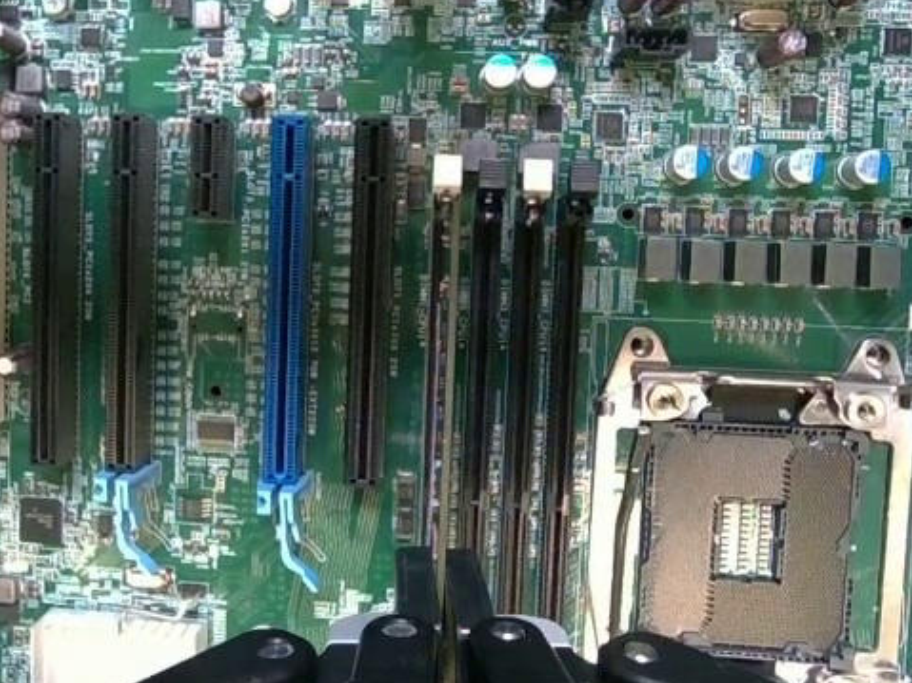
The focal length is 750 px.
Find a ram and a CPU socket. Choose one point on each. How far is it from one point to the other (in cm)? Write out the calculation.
Ram: at (438, 373), depth ≈ 19.1 cm
CPU socket: at (758, 508), depth ≈ 18.6 cm
Difference across the image ≈ 8.6 cm
Depth difference = 19.1 − 18.6 = 0.5 cm
Distance = √(difference across the image² + depth difference²) = √(8.6² + 0.5²) = 8.6 cm
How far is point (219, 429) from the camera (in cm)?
19.7
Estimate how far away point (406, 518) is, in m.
0.19
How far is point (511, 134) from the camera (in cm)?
18.8
